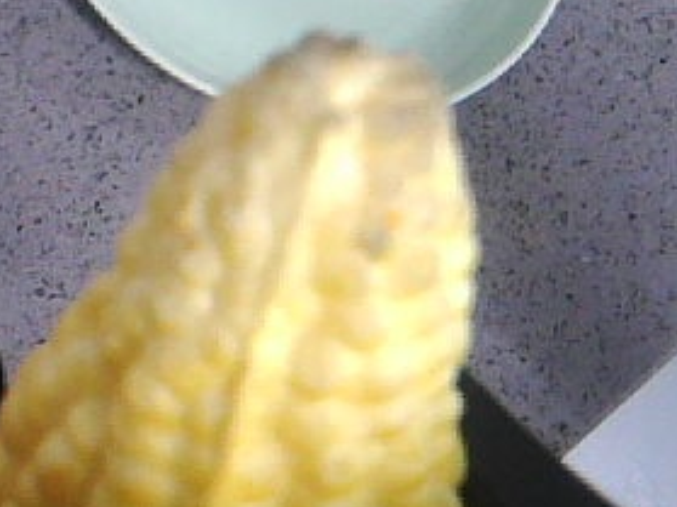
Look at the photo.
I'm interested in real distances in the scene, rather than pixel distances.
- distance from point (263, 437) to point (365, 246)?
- 0.015m
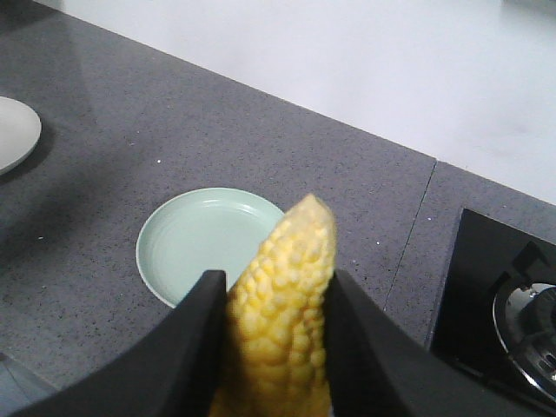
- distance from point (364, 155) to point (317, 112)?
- 0.138m
